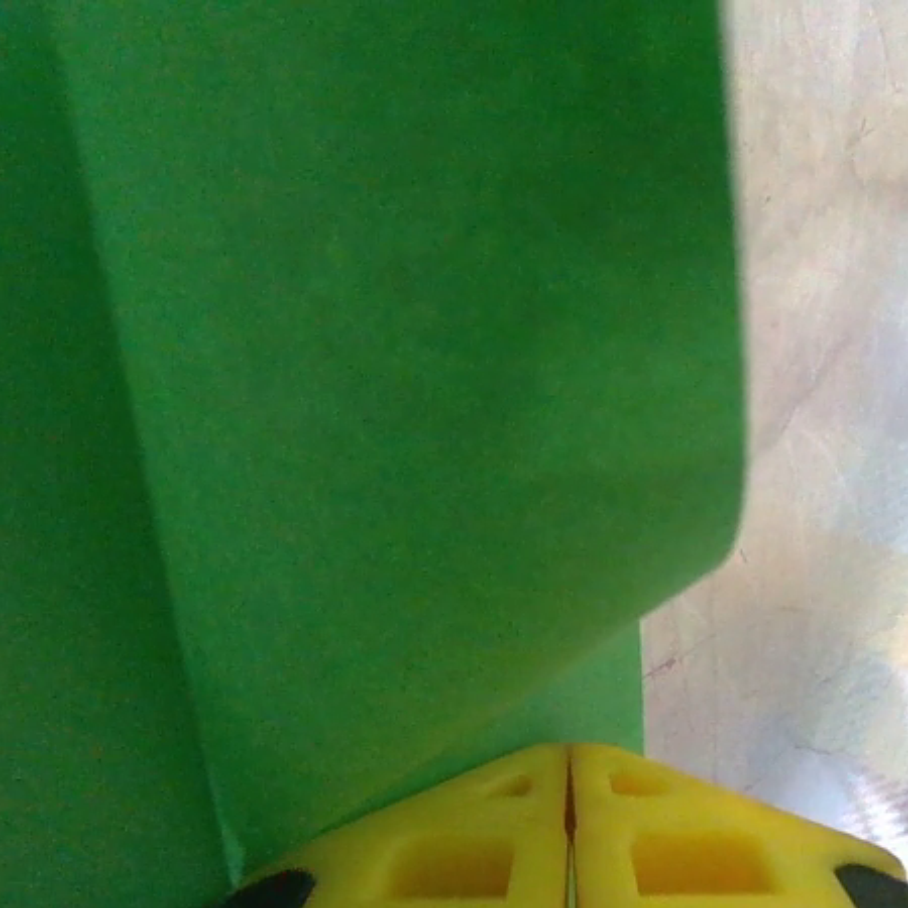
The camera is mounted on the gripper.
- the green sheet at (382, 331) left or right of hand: left
